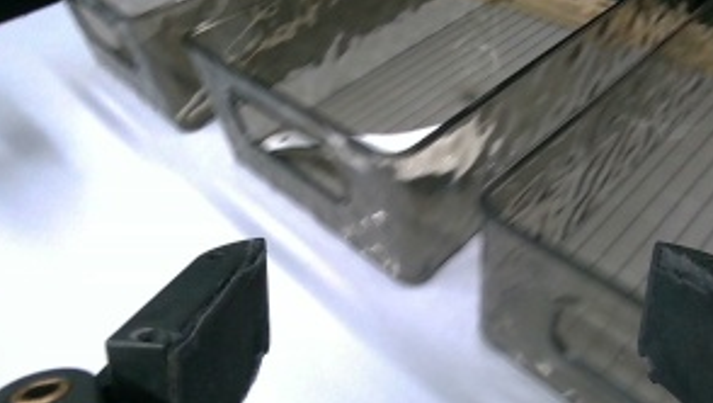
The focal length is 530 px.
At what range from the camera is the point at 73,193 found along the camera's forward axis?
322 mm

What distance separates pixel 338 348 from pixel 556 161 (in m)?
0.114

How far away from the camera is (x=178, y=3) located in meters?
0.304

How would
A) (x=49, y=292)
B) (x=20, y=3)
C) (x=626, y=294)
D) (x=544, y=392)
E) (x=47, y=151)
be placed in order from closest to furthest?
(x=626, y=294), (x=544, y=392), (x=49, y=292), (x=47, y=151), (x=20, y=3)

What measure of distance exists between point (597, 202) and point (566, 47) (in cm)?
7.7

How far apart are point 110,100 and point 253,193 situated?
164mm

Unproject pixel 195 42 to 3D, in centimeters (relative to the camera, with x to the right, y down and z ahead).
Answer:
(-7.6, -7.5, 26.3)

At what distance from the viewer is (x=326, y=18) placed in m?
0.343

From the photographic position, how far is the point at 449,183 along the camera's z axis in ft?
0.689

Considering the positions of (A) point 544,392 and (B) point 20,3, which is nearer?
(A) point 544,392

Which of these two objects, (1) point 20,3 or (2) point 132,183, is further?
(1) point 20,3

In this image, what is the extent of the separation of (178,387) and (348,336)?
0.535 ft

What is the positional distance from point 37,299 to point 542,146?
0.801 feet

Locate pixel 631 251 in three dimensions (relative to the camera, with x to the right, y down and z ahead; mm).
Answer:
(124, 22, 227)

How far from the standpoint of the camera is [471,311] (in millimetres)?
219

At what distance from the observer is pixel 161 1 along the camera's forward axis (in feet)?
1.472

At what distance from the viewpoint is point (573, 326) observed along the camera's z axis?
0.153 m

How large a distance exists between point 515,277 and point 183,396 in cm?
12.3

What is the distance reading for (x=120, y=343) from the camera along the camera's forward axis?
62 mm

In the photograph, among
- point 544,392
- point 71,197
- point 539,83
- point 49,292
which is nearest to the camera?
point 544,392

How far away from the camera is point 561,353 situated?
0.167 meters

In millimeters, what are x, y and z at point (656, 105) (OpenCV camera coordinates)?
(143, -46, 242)

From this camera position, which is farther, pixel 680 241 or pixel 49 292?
pixel 49 292
